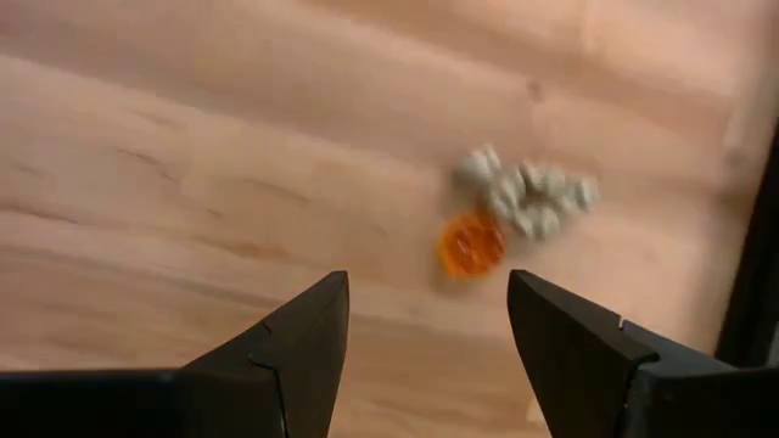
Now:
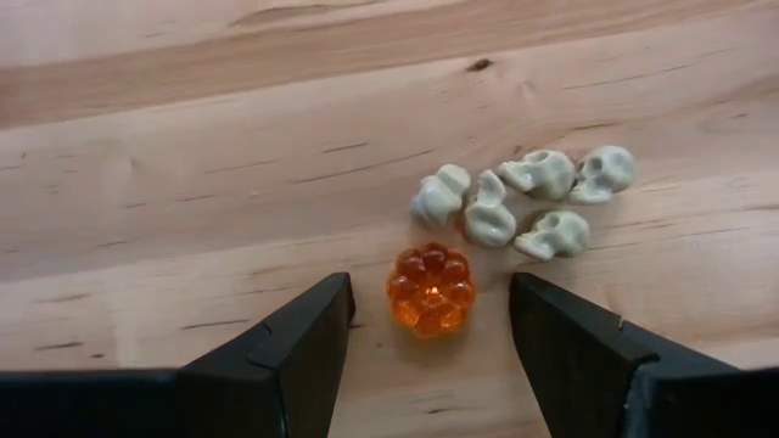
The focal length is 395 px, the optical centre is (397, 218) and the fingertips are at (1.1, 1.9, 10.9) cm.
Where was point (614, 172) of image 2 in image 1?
[586, 196]
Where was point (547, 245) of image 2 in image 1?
[531, 226]
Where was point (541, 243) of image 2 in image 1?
[528, 223]
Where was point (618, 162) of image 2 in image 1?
[589, 192]
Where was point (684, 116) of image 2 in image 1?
[638, 179]
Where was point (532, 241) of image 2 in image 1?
[525, 220]
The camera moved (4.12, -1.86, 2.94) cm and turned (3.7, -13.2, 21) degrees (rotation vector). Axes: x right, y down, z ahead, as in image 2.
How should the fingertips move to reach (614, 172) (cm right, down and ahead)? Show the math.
Match in image 1: (586, 196)
Lens distortion: small
Without the rotation = (586, 196) rotated by (-3.7, 13.2, -21) degrees = (690, 126)
Shift in x = 690 - 614 = 76 px
Pixels from centre = 690 - 397 = 293 px
Depth = (focal length × move right - pixels from centre × move ahead) / shift = (395 × 4.12 - 293 × 2.94) / 76 = (1627.4 - 861.42) / 76 = 765.98 / 76 = 10.1 cm
Right of the camera = (x - centre x) × depth / focal length = (614 - 397) × 10.1 / 395 = 5.5 cm
Down from the camera = (y - centre y) × depth / focal length = (172 - 218) × 10.1 / 395 = -1.2 cm
From the fingertips = (right, down, depth) - fingertips = (5.5, -1.2, 10.1) - (1.1, 1.9, 10.9) = (4.4, -3.1, -0.8) cm
If I closed now, would that point be between the fingertips? no
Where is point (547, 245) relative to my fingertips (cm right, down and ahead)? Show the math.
Match in image 1: (531, 226)
Lens distortion: small
Without the rotation = (531, 226) rotated by (-3.7, 13.2, -21) degrees = (639, 181)
Shift in x = 639 - 547 = 92 px
Pixels from centre = 639 - 397 = 242 px
Depth = (focal length × move right - pixels from centre × move ahead) / shift = (395 × 4.12 - 242 × 2.94) / 92 = (1627.4 - 711.48) / 92 = 915.92 / 92 = 10.0 cm
Right of the camera = (x - centre x) × depth / focal length = (547 - 397) × 10.0 / 395 = 3.8 cm
Down from the camera = (y - centre y) × depth / focal length = (245 - 218) × 10.0 / 395 = 0.7 cm
From the fingertips = (right, down, depth) - fingertips = (3.8, 0.7, 10.0) - (1.1, 1.9, 10.9) = (2.7, -1.2, -0.9) cm
If I closed now, would that point be between the fingertips? maybe
